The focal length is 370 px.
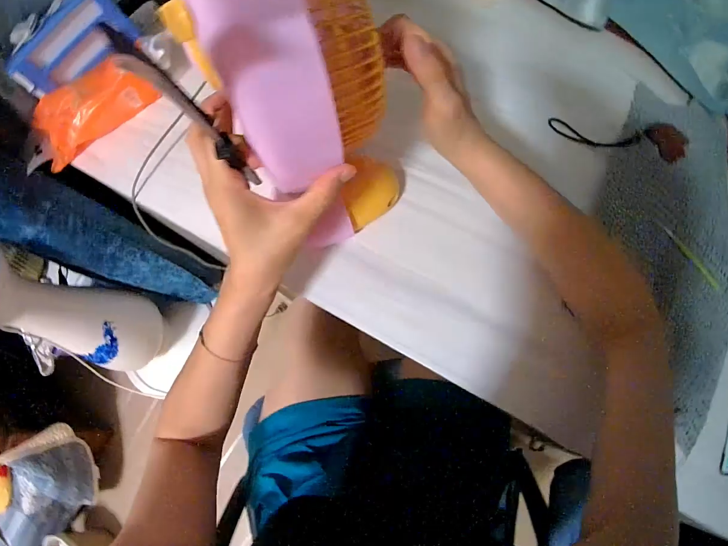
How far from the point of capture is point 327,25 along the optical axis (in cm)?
17.5

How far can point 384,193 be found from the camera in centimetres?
36.1

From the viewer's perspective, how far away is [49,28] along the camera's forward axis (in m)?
0.360

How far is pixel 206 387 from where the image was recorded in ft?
0.964

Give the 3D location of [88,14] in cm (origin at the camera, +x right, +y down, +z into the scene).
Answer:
(-43.6, -46.5, 38.5)

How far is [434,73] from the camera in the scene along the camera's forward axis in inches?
7.99

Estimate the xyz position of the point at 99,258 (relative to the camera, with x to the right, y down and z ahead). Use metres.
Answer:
(-0.606, -0.038, 0.698)

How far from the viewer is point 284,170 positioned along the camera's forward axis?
217mm

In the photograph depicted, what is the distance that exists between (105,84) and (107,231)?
364 mm

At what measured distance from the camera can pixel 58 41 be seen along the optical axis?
0.392 meters

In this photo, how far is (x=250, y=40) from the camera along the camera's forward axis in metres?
0.130

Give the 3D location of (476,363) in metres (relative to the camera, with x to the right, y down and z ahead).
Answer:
(0.102, 0.077, 0.311)

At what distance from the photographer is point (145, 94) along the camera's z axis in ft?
1.496

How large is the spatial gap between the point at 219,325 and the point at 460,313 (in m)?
0.205

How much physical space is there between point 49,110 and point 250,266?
0.546m
